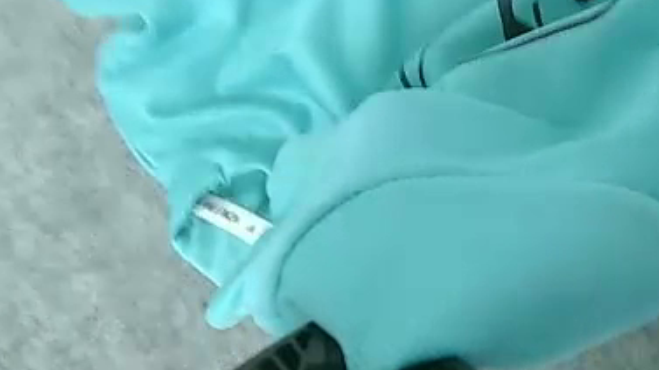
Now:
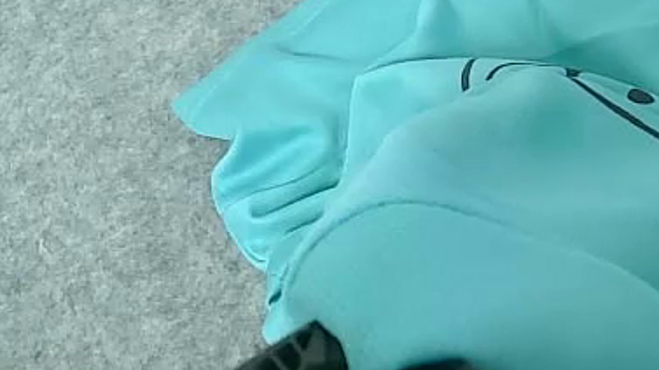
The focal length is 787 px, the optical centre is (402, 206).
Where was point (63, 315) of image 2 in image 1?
out of view
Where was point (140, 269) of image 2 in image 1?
[65, 218]
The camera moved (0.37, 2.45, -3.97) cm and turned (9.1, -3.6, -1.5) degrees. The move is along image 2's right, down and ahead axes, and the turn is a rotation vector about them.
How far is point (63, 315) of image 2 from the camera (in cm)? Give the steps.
Same point in image 1: out of view, so can't triangulate
Depth by eye ~ 36.9 cm
